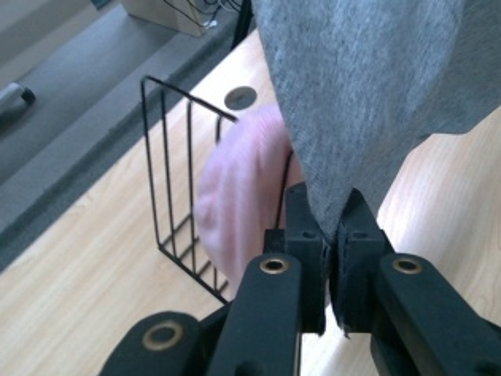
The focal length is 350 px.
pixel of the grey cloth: (x=377, y=88)
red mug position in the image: red mug not visible
